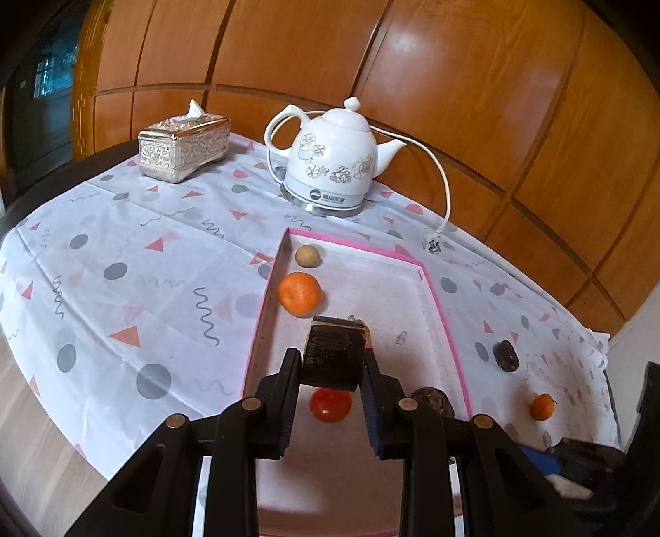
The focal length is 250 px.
**Which is at a greater distance from the camera, point (352, 104) or point (300, 452)?**
I think point (352, 104).

**From where this photo was taken, how far away is point (448, 102), in m?**
It's roughly 0.35 m from the lens.

**which is nearer, point (445, 334) or point (280, 73)**
Point (445, 334) is the nearer one.

**How far is point (127, 245) from where the picture was taken, in m?**
It's roughly 0.24 m from the lens.

**How far do you reckon point (352, 104) is from point (127, 245), in m?**
Estimated: 0.38 m.

**depth of point (525, 272)
In m, please.**
0.50 m or so.

**From point (280, 73), how far is point (525, 272), in m?**
Best guess: 0.75 m.

